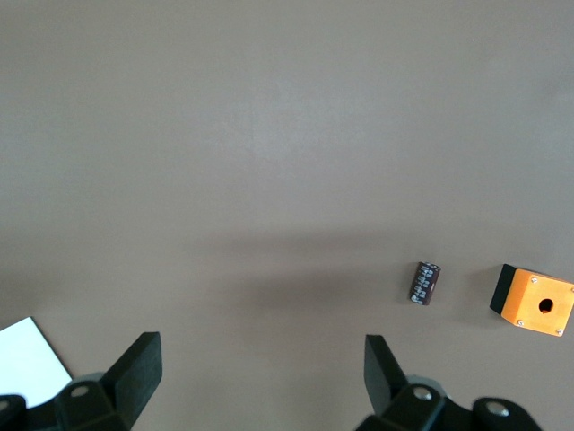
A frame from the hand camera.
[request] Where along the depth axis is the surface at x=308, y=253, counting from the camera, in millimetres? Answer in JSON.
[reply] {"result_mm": 544}
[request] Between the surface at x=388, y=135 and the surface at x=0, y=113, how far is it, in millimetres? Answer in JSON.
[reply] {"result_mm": 592}
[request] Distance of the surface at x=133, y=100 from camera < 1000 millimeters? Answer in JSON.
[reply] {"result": true}
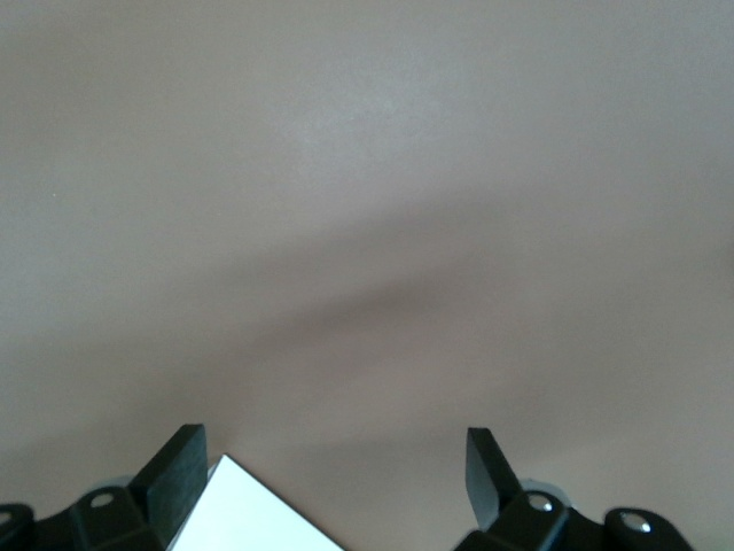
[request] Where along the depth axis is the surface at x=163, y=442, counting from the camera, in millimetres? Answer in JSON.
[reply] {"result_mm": 517}
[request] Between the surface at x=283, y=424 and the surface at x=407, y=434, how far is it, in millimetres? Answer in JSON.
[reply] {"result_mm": 143}
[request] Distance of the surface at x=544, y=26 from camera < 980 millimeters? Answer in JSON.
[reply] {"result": true}
